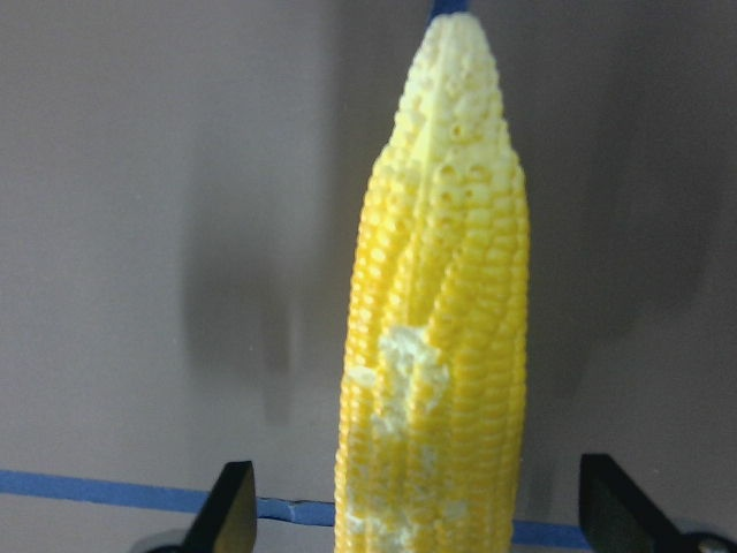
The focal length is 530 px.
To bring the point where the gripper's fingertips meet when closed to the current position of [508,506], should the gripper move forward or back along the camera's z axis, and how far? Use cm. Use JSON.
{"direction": "back", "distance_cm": 2.0}

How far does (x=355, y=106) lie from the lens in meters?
0.149

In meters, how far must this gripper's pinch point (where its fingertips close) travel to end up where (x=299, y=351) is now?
0.050

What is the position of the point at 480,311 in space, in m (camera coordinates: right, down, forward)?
(0.025, 0.008, 0.122)

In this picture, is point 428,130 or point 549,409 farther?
point 549,409

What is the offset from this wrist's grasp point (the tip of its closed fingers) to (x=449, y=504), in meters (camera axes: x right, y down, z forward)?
(0.007, -0.002, -0.029)

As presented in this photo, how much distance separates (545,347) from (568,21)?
9.4 cm

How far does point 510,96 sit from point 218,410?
13.4 centimetres

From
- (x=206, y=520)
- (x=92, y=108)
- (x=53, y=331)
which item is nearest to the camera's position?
(x=206, y=520)

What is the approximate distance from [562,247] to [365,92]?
0.240 feet

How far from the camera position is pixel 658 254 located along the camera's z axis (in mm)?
159

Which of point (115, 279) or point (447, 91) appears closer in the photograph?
point (447, 91)

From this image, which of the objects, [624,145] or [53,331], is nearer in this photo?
[624,145]

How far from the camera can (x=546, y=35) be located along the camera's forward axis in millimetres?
143

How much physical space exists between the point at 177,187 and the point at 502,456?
11.7cm

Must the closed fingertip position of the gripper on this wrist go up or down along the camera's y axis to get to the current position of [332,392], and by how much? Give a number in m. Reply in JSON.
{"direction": "up", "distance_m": 0.020}

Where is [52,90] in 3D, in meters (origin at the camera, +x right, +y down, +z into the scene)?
(-0.089, -0.053, 0.149)

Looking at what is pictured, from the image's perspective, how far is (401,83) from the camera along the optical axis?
0.147 metres

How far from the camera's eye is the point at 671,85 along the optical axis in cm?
14.5

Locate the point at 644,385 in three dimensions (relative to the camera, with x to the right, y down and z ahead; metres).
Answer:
(0.088, 0.034, 0.172)

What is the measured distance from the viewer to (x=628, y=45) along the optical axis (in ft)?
0.468

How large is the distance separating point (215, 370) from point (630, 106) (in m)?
0.147

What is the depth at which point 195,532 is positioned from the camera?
0.364 ft

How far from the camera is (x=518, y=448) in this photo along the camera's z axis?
140mm

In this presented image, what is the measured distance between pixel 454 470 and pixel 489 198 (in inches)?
2.58

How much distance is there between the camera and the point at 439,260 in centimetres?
11.9

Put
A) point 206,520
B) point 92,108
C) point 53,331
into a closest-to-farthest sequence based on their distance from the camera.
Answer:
1. point 206,520
2. point 92,108
3. point 53,331
